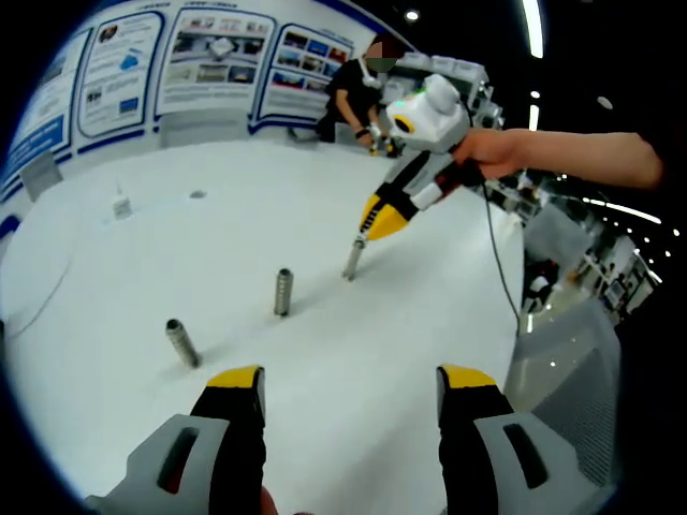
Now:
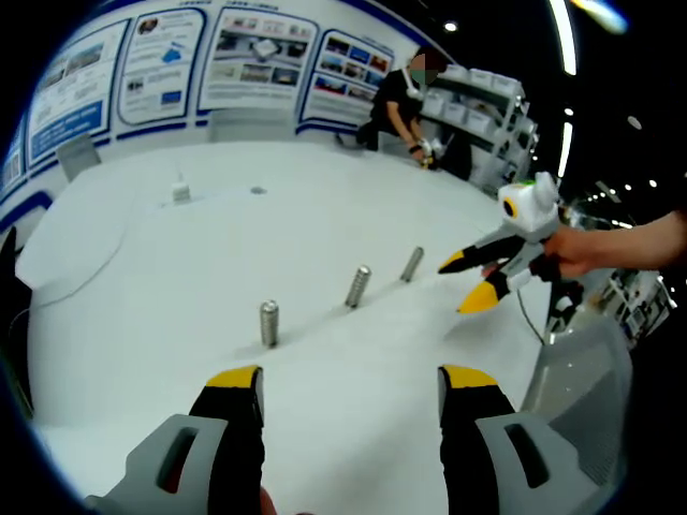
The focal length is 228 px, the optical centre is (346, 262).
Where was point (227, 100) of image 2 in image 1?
[183, 103]
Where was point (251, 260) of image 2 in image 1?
[181, 271]
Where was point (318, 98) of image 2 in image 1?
[275, 94]
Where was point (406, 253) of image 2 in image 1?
[348, 248]
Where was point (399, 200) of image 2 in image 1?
[351, 190]
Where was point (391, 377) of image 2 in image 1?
[327, 394]
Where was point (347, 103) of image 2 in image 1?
[305, 97]
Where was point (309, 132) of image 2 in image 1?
[266, 129]
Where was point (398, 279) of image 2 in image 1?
[340, 277]
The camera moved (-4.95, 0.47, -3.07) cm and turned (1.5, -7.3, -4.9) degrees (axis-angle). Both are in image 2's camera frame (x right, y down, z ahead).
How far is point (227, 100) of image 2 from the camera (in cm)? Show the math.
In image 1: (183, 103)
Lens distortion: too large to triangulate
Depth ≈ 138.8 cm
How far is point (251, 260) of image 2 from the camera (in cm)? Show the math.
In image 1: (181, 271)
Lens distortion: too large to triangulate
Depth ≈ 28.7 cm
